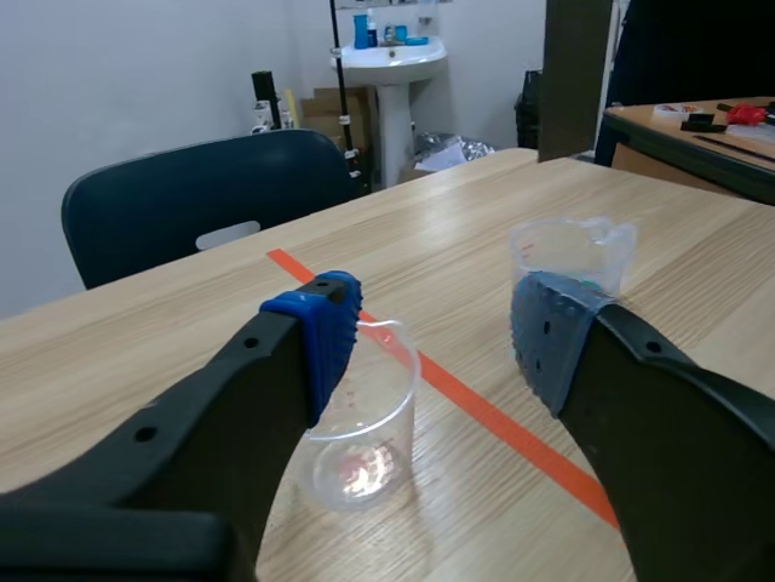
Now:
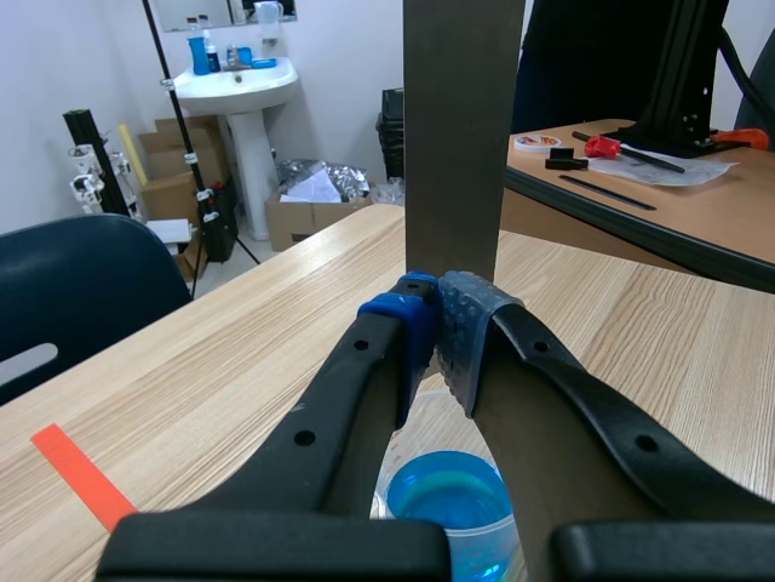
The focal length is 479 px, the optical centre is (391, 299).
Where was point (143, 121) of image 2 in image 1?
[304, 89]
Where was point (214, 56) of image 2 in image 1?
[374, 32]
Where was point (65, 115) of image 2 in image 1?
[253, 75]
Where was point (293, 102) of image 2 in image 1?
[438, 78]
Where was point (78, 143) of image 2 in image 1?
[259, 99]
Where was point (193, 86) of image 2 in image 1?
[352, 58]
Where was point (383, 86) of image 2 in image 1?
[526, 68]
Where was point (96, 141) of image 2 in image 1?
[272, 98]
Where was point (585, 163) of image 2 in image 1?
[723, 127]
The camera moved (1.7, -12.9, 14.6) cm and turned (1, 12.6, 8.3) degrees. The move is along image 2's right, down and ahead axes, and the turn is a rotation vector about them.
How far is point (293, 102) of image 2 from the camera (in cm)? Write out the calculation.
In image 1: (438, 78)
Lens distortion: small
With the camera's turn undone = (438, 78) rotated by (-1, -12.6, -8.3) degrees = (301, 89)
Parallax in y = 89 - 102 = -13 px
Pixels from centre = 89 - 299 = -210 px
Depth = (focal length * move down - pixels from centre * move ahead) / parallax = (479 * (-12.9) - (-210) * 14.6) / (-13) = (-6179.1 - (-3066)) / (-13) = -3113.1 / (-13) = 239.5 cm
